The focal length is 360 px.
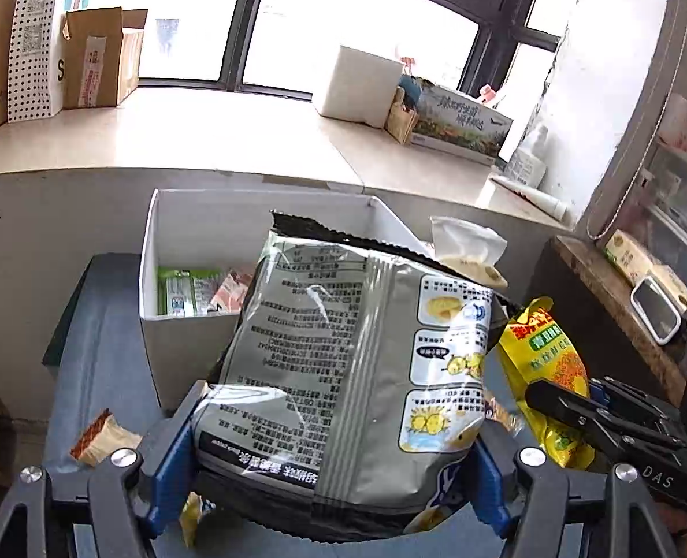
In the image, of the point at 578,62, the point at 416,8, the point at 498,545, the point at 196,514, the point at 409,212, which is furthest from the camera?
the point at 416,8

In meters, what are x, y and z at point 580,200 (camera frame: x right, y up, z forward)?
(0.550, 0.185, 0.677)

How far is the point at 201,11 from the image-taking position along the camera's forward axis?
0.657 metres

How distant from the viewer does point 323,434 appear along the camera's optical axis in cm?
8.3

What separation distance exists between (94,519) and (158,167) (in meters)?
0.416

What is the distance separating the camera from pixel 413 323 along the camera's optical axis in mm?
96

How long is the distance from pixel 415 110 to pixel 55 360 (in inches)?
34.89

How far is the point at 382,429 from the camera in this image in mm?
82

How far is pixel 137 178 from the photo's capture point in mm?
371

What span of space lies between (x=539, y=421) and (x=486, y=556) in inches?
7.72

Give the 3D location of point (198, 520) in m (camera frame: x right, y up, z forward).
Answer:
(-0.111, -0.186, 0.211)

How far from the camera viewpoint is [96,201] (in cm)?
36.5

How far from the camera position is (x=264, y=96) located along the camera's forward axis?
2.690ft

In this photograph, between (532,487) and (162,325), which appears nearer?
(532,487)

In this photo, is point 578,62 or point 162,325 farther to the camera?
point 578,62

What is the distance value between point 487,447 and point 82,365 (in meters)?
0.370

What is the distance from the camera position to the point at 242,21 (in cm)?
69.3

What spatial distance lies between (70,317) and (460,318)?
1.903 feet

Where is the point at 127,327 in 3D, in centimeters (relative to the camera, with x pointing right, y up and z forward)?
(-23.9, -5.3, 34.0)

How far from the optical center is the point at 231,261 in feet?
1.455

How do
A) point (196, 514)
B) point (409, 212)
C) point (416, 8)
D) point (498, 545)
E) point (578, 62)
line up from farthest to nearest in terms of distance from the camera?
point (416, 8) > point (578, 62) > point (409, 212) > point (498, 545) > point (196, 514)

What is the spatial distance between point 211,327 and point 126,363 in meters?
0.154

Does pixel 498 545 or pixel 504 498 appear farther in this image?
pixel 498 545
